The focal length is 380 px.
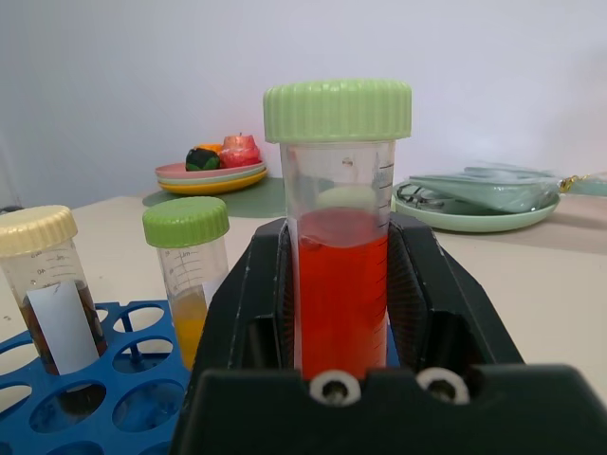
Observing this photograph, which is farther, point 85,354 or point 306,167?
point 85,354

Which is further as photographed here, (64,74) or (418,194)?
(64,74)

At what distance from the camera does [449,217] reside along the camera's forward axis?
40.4 centimetres

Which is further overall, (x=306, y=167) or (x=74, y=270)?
(x=74, y=270)

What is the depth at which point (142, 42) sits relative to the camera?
2.563 ft

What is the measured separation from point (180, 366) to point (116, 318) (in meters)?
0.06

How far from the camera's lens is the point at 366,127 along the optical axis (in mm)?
70

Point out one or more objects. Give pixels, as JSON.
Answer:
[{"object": "green-capped tube", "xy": [340, 238]}]

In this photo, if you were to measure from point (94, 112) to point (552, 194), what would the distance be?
95.8 cm

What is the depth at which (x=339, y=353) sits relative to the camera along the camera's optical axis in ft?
0.30

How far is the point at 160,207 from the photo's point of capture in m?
0.15

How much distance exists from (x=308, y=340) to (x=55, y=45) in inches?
43.07

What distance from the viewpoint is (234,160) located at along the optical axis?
69.8 centimetres

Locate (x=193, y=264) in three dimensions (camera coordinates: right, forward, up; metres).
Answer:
(-0.042, 0.147, -0.015)

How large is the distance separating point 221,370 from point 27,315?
0.468ft

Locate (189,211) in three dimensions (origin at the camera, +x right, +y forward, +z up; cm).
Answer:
(-4.3, 14.6, 0.6)

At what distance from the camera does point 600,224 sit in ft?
1.33

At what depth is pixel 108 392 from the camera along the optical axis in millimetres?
151
